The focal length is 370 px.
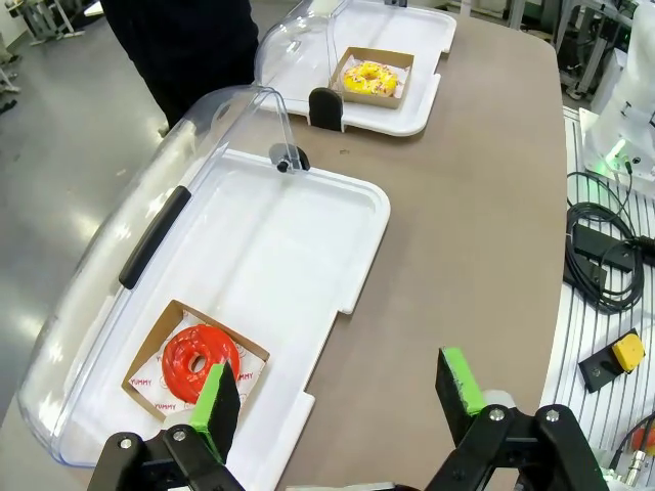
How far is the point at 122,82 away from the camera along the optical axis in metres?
2.291

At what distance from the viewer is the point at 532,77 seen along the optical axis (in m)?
0.631

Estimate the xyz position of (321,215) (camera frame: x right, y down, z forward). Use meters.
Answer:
(-0.007, -0.047, 0.492)

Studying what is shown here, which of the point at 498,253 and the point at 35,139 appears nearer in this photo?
the point at 498,253

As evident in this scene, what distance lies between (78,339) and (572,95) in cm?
254.8

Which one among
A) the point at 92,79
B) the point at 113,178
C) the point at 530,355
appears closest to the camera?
the point at 530,355

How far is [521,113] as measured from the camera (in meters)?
0.578

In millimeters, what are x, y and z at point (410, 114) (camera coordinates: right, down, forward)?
(137, -222, 565)

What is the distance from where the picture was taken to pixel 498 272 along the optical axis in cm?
44.3

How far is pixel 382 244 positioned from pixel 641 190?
0.687 meters

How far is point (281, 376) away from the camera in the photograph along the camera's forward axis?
0.396 metres

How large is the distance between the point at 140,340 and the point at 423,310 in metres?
0.356

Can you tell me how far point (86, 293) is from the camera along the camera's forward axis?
261mm

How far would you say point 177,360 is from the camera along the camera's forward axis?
37.8 centimetres

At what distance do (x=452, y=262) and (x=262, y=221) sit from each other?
0.257 metres

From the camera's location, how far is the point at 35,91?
2.517m

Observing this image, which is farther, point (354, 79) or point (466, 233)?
point (354, 79)

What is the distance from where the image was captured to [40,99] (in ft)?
7.926

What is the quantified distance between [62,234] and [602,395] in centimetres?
226.5

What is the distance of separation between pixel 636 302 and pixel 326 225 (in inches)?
23.99

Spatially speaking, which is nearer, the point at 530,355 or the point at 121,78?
the point at 530,355

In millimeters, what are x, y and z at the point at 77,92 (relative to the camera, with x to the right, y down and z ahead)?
(-2032, -1290, 2340)

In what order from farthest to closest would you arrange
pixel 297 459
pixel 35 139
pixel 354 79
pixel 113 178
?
pixel 35 139, pixel 113 178, pixel 354 79, pixel 297 459
